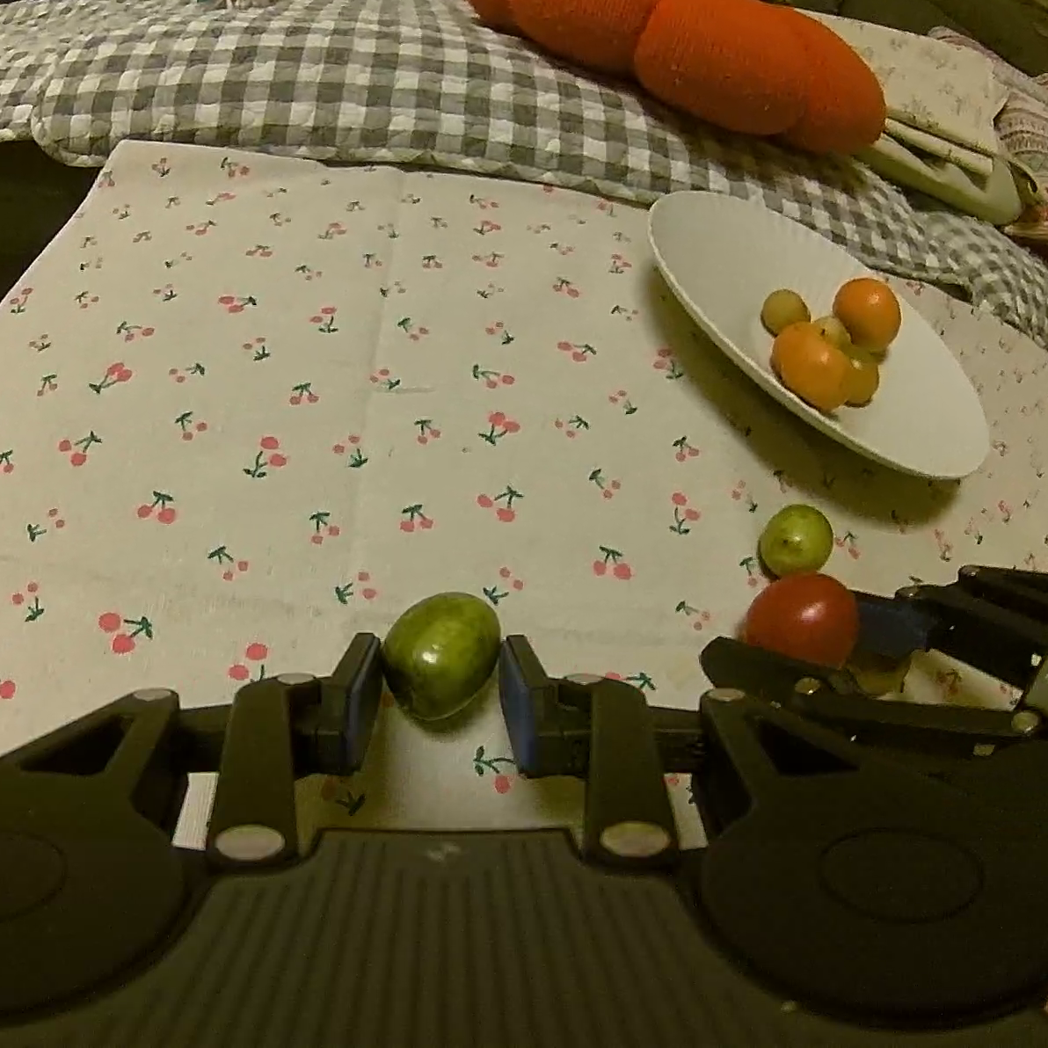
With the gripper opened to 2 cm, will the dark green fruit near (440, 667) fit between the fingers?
no
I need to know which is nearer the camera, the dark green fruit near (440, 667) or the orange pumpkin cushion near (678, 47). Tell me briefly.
It looks like the dark green fruit is nearer.
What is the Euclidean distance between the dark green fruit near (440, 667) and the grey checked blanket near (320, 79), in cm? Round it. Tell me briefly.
36 cm
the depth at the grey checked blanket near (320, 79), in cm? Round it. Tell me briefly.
It's 34 cm away.
